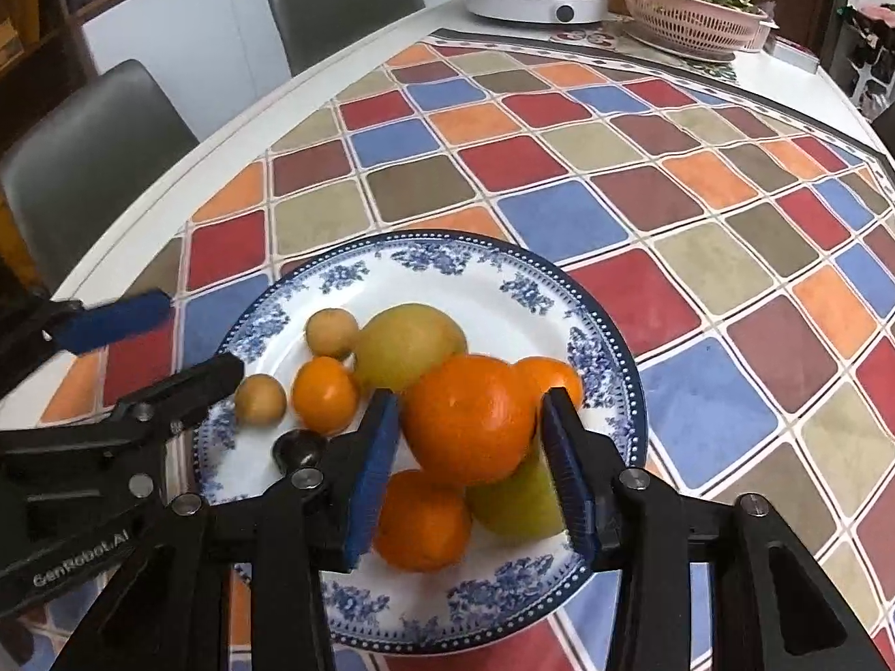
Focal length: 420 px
Q1. Hooking the pink basket at [685, 22] and towing it rightward across the picture would take it which way, away from the centre or toward the centre?
A1. away from the centre

Q2. Pushing the pink basket at [685, 22] leftward: does that bring it nearer the image centre?
A2. yes

